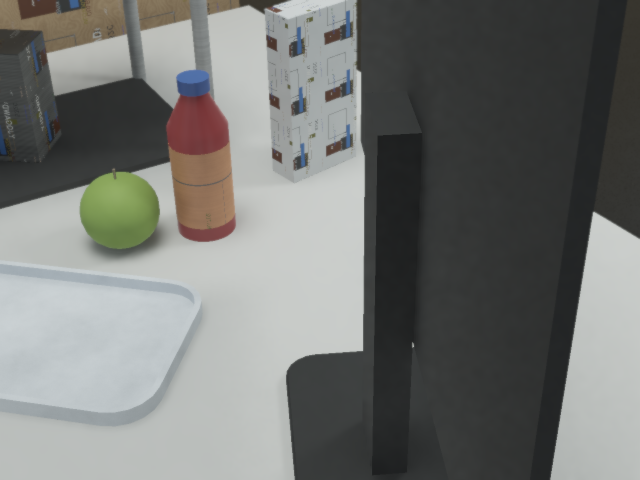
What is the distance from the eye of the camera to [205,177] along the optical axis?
3.041ft

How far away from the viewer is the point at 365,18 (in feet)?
2.57

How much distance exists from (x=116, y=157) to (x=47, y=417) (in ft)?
1.32

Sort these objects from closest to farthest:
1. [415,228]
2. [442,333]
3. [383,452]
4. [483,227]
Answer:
[483,227], [442,333], [415,228], [383,452]

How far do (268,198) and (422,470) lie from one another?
1.351 feet

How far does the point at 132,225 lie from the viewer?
92.2cm

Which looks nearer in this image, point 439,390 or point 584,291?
point 439,390

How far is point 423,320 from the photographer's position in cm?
59.4

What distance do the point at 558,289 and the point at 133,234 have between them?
657mm

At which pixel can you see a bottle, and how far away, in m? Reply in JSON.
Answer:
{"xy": [200, 161], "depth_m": 0.917}

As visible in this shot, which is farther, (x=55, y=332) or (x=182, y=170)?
(x=182, y=170)

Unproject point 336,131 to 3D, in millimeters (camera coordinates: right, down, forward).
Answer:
(18, -117, 1066)

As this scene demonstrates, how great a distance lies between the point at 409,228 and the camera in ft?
1.92

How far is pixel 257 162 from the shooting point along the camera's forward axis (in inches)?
43.21

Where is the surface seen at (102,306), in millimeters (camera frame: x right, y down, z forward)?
(-194, 59, 878)

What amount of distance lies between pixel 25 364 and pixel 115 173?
0.21 metres

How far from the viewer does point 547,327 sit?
33.6cm

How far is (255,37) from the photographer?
1.40 meters
